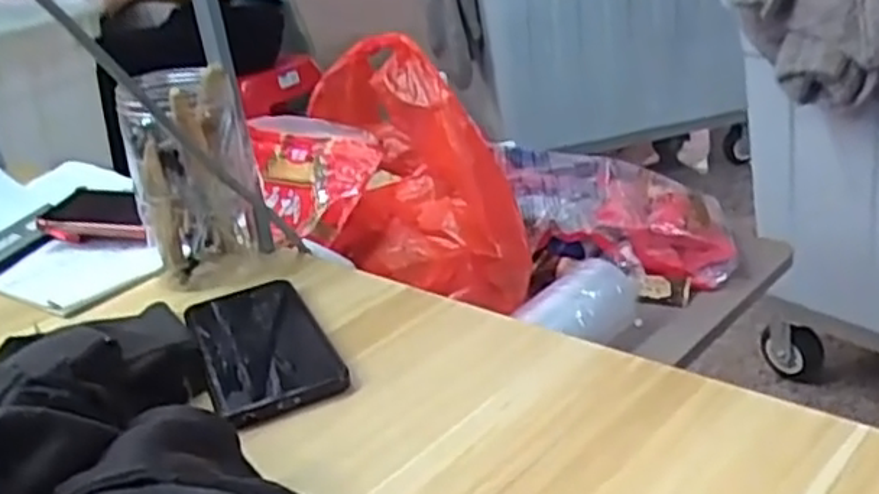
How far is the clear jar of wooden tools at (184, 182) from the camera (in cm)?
64.2
